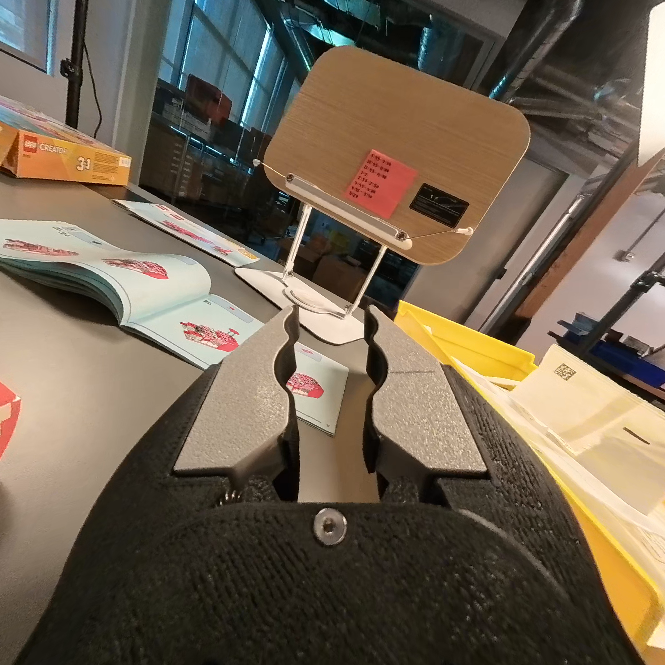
Query: From where the camera sits, does the point at 195,662 lie nearer than the point at 185,16? (Y/N)
Result: Y.
Query: Let me know the depth of the point at 377,420. Give it in centimeters.
Result: About 7 centimeters.
Query: Pick the nearer of the point at 473,24 and the point at 98,346.
Result: The point at 98,346.
Query: Which one is closer to the lens, the point at 280,606 or the point at 591,5, in this image?
Result: The point at 280,606.
Query: Can you estimate how far the point at 377,420 is from the point at 195,662 (centimeters)?
Result: About 5 centimeters.
